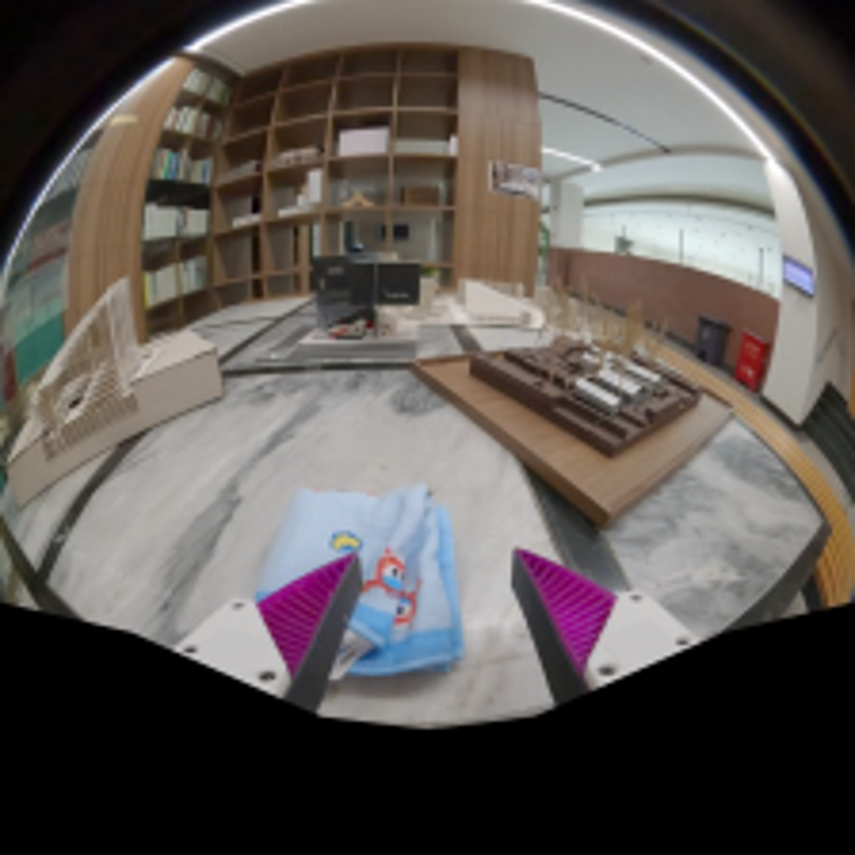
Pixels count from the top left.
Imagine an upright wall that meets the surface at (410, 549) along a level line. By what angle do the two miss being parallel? approximately 73°
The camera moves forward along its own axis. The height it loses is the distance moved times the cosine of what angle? approximately 60°
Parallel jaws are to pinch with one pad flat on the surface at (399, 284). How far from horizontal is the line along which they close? approximately 0°
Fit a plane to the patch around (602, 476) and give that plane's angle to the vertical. approximately 90°
